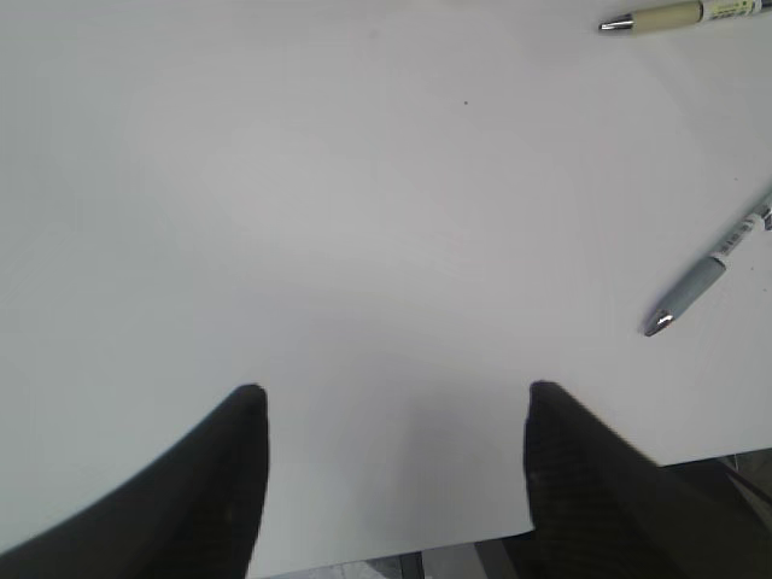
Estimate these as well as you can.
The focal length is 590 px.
1. Which side should I shove the grey pen at column 712, row 265 from, left or right, so it slides out of the frame across the closer side edge?
left
2. Which side edge, right or left, would the beige pen at column 639, row 18 leave the frame through if it took the shortest horizontal path out?
right
3. If I poke the beige pen at column 639, row 18 on its right side, will it slide toward the centre of the photo?
yes
4. Which image half, right or left, should the arm drop a lid in so it is on the other side from the grey pen at column 712, row 265?
left
